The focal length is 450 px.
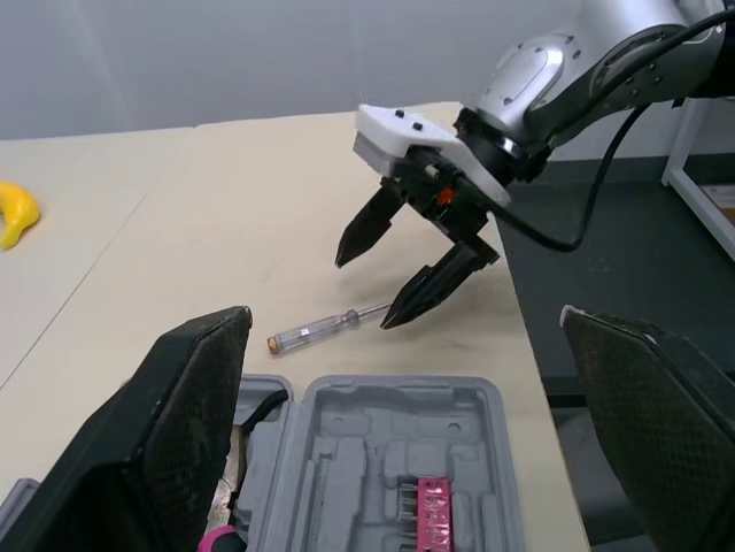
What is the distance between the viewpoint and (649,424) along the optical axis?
0.072m

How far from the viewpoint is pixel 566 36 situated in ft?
0.846

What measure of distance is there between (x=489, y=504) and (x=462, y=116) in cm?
22.7

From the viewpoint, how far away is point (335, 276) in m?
0.386

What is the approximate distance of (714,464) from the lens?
0.060 meters

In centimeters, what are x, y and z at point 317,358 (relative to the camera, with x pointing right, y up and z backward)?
(-3.9, -5.7, -32.4)

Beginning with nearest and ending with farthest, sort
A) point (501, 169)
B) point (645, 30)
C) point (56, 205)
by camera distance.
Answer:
point (645, 30) < point (501, 169) < point (56, 205)

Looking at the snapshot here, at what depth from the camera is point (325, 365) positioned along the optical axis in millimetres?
318

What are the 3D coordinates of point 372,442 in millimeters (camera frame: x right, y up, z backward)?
(0, -96, -265)

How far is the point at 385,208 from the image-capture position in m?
0.333

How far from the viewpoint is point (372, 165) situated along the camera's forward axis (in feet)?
0.823

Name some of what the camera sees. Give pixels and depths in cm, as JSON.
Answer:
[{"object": "pink bit rack", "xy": [439, 516], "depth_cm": 22.4}]

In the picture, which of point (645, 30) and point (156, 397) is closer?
point (156, 397)

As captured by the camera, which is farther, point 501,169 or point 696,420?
point 501,169

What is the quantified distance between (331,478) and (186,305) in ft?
0.677

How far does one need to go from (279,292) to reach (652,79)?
0.292 m

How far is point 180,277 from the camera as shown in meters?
0.404

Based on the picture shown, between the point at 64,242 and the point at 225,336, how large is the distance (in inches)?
19.07
